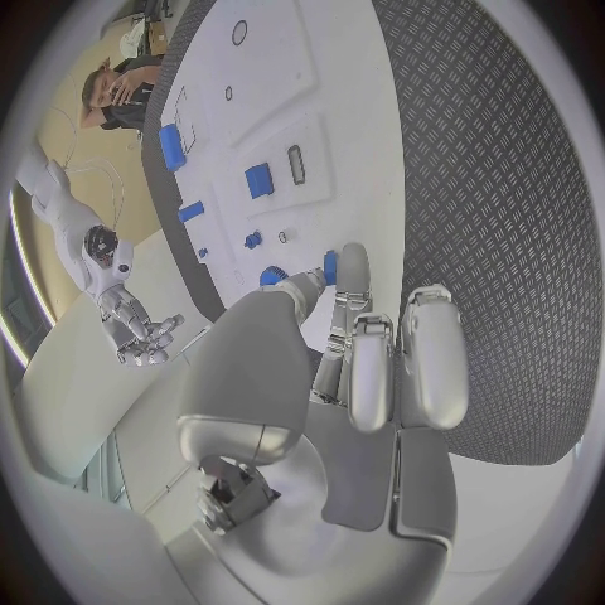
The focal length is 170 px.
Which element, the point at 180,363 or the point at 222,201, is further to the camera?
the point at 180,363

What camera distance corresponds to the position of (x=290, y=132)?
0.105 m

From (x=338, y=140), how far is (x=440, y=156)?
0.220ft

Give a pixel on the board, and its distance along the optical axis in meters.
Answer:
[340,115], 0.086 meters

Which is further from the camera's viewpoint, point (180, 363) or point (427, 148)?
point (180, 363)

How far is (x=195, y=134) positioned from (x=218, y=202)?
80 mm

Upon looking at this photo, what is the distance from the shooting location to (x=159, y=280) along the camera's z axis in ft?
3.618

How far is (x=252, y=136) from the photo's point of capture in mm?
125

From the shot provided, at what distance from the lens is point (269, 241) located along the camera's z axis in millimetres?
181

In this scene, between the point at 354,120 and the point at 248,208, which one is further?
the point at 248,208

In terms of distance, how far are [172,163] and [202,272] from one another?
236mm

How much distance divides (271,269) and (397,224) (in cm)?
13.8

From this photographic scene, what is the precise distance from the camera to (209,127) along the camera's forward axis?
5.74 inches

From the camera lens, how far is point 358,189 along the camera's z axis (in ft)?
0.347

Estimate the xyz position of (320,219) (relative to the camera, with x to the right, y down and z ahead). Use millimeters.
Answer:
(12, -55, 134)

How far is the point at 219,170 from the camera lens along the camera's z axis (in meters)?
0.172

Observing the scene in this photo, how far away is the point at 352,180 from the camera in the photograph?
4.15 inches

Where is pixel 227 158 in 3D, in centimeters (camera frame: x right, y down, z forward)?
(-8.8, -13.2, 15.5)
